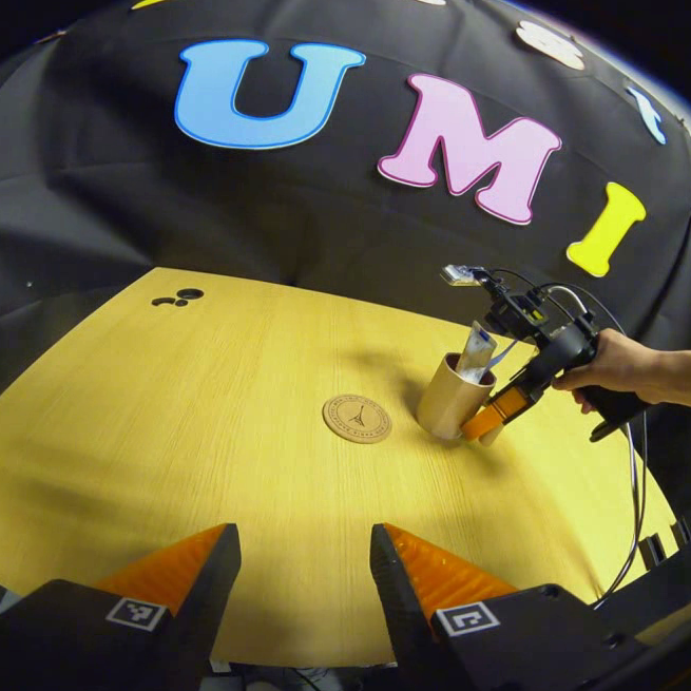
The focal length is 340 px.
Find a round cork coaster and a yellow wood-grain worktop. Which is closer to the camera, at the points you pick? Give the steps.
Round cork coaster: at (358, 418), depth ~ 39.8 cm
Yellow wood-grain worktop: at (187, 437), depth ~ 32.0 cm
Depths: 32.0 < 39.8
Answer: yellow wood-grain worktop
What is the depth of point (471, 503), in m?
0.32
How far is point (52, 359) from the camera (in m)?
0.35
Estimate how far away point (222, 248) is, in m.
0.61
